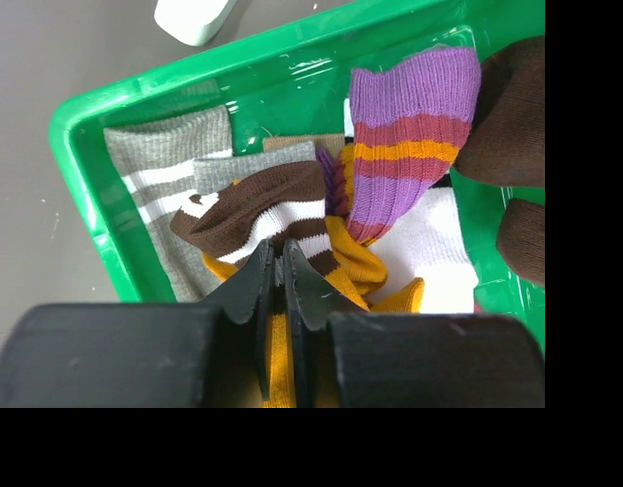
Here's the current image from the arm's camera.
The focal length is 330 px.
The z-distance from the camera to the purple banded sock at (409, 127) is 15.8 centimetres.
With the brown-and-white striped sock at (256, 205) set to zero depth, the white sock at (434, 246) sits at 5.5 centimetres.
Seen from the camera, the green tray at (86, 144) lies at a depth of 15.8 centimetres.
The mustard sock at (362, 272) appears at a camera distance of 16.3 centimetres.
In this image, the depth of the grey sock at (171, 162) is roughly 19.0 centimetres.
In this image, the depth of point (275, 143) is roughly 20.1 centimetres.
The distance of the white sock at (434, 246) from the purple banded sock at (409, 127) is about 7.8 centimetres.
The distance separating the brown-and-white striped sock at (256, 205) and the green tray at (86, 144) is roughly 9.0 centimetres.
